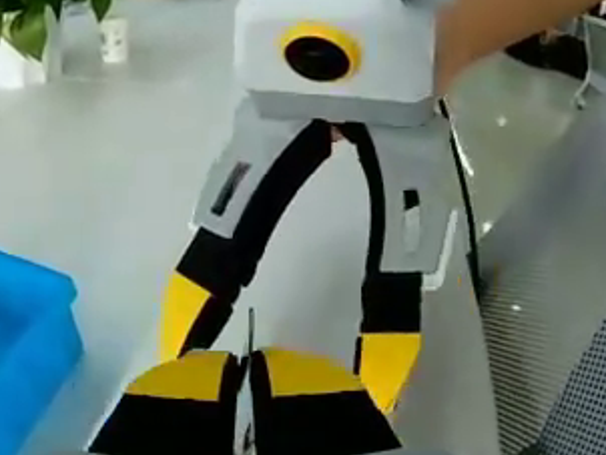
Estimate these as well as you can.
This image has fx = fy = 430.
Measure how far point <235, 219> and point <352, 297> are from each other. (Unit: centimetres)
13.1

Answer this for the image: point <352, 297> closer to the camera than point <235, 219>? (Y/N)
N

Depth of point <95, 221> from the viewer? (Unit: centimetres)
30.8

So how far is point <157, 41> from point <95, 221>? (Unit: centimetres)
63.8

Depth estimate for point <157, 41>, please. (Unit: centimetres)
79.4

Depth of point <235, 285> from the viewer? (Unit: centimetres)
17.2

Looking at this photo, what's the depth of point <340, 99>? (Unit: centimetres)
15.3

